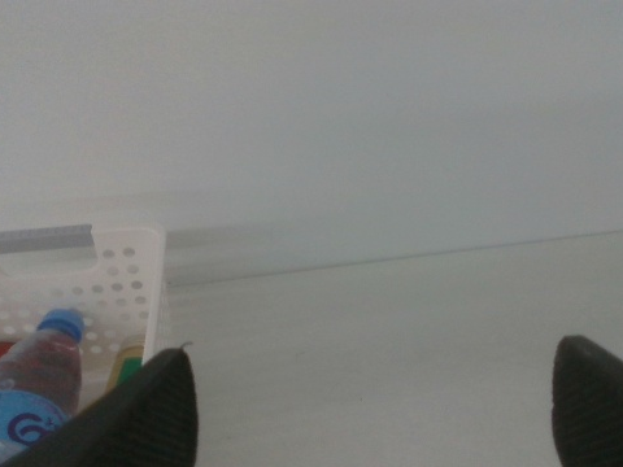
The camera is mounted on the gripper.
From the hand's current position, the dustbin at 123,280 is to the left.
The camera sees the dustbin at 123,280 at a depth of 0.483 metres.
